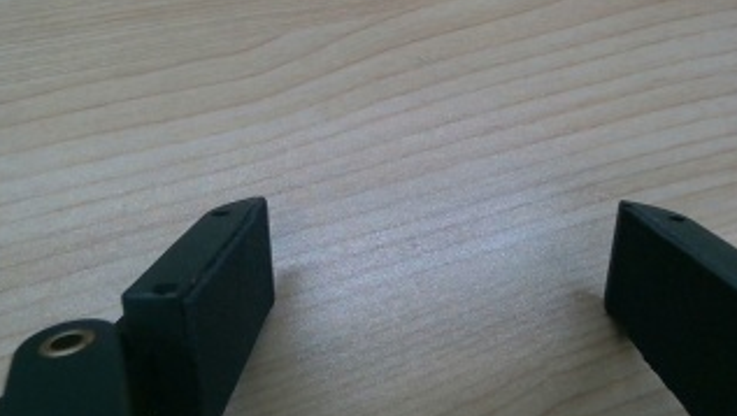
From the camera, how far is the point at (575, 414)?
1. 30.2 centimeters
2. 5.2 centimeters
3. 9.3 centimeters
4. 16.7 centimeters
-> 3.
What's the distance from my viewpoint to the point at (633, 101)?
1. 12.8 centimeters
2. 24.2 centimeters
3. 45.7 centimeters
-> 1.
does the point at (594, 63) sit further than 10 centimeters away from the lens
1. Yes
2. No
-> 1.
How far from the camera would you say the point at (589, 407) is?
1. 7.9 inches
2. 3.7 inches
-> 2.
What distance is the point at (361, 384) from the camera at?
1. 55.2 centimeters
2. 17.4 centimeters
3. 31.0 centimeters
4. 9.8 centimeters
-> 4.
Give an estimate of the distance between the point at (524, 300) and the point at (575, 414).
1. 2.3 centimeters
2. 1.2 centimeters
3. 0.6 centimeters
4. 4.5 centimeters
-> 1.
